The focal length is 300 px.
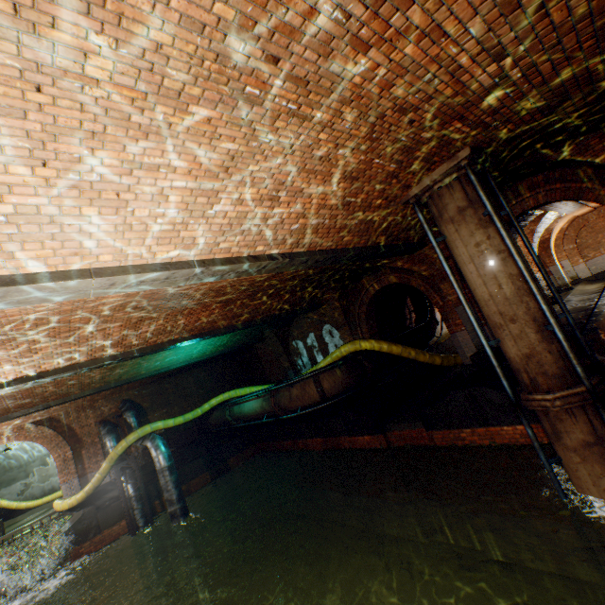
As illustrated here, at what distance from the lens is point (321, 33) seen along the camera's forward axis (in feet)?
7.50

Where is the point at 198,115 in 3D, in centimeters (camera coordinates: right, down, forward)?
(-89, -160, 259)

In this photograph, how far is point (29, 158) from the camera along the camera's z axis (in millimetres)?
2326

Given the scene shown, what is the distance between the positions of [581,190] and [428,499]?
9.63 meters

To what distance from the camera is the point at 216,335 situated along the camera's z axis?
32.1 ft

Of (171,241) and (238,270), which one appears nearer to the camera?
(171,241)

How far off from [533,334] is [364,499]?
9512 mm

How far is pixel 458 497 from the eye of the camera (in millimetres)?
8805

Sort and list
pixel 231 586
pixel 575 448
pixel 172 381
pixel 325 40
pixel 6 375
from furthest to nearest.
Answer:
pixel 172 381
pixel 231 586
pixel 6 375
pixel 575 448
pixel 325 40

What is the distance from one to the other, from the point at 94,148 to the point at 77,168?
25cm

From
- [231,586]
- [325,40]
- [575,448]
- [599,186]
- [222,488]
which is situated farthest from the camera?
[222,488]

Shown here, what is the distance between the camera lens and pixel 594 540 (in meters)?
6.49

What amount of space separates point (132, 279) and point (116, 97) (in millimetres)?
2236

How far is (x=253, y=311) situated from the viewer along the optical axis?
9914mm

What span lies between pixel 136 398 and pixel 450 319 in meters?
15.7

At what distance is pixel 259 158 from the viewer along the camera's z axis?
337cm

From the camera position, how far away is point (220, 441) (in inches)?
649

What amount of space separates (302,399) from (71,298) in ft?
26.1

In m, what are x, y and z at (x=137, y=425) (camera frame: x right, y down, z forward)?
(-8.01, 5.99, 14.68)

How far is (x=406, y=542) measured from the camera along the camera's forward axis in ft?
32.9

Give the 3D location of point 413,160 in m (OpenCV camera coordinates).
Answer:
(1.76, -2.26, 4.80)

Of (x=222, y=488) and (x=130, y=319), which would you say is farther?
(x=222, y=488)

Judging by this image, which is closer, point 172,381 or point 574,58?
point 574,58
